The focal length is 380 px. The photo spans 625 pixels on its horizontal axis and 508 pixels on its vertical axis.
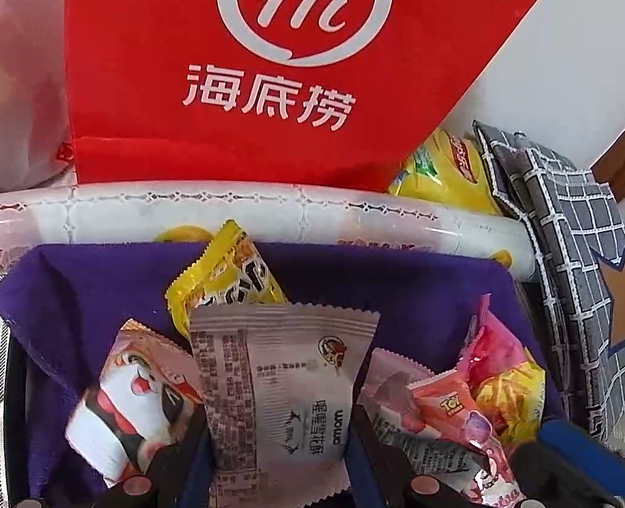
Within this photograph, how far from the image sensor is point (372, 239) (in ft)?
0.757

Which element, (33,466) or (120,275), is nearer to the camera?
(33,466)

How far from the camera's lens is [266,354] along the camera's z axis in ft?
0.313

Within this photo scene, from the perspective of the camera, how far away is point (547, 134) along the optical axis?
1.391 feet

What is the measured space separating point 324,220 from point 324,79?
0.082m

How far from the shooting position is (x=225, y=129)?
208 millimetres

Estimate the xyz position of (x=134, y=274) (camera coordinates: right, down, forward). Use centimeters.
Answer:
(-9.0, 0.8, 17.4)

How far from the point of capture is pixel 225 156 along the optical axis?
22.2 cm

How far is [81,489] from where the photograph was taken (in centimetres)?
11.6

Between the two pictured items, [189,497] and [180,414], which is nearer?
[189,497]

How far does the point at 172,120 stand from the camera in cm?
19.4

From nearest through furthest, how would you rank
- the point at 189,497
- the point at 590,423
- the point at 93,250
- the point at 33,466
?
the point at 189,497 < the point at 33,466 < the point at 93,250 < the point at 590,423

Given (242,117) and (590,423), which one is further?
(590,423)

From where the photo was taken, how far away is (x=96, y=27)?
0.134 m

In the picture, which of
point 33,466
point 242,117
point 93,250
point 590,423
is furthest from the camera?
point 590,423

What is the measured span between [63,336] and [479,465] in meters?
0.203

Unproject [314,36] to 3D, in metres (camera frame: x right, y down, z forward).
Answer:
(0.003, -0.113, 0.170)

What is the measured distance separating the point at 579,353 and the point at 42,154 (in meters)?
0.439

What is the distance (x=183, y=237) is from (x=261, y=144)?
79 millimetres

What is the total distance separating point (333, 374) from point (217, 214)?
0.115 metres

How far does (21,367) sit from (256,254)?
11.8 centimetres

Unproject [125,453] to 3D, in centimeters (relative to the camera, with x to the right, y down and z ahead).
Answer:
(-5.9, 6.1, 9.4)

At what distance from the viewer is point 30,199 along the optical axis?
0.146 meters
